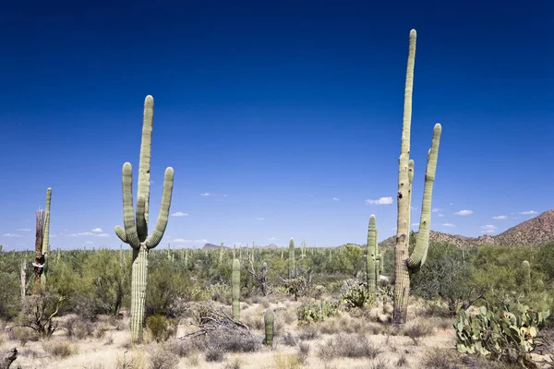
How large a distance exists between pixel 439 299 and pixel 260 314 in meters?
7.00

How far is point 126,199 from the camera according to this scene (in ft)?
35.2

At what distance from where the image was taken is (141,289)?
11.2 m

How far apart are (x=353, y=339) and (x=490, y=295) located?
6.06 m

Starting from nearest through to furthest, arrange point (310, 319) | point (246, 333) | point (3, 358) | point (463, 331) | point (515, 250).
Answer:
point (3, 358) < point (463, 331) < point (246, 333) < point (310, 319) < point (515, 250)

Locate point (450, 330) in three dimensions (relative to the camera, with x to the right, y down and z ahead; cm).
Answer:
(507, 429, 1314)

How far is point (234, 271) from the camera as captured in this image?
47.1 ft

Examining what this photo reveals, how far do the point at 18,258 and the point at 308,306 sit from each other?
22.1 m

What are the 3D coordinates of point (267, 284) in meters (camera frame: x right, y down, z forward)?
(-0.51, 5.23, 23.42)

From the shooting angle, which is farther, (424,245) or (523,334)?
(424,245)

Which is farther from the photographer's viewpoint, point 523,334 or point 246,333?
point 246,333

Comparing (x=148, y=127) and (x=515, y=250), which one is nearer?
(x=148, y=127)

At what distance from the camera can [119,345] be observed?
1117 centimetres

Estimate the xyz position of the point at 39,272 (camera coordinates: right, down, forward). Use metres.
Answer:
(-8.13, 3.01, 15.34)

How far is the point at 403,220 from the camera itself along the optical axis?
12.8m

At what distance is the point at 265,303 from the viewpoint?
19.5 meters

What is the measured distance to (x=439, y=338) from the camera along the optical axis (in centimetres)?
1211

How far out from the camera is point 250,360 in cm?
965

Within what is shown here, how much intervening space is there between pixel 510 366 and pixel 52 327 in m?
12.0

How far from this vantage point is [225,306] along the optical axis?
59.4 ft

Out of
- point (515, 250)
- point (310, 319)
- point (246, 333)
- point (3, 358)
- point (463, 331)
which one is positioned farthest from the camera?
point (515, 250)

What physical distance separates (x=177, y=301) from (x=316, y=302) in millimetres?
5001

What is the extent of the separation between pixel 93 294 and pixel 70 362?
19.4 ft
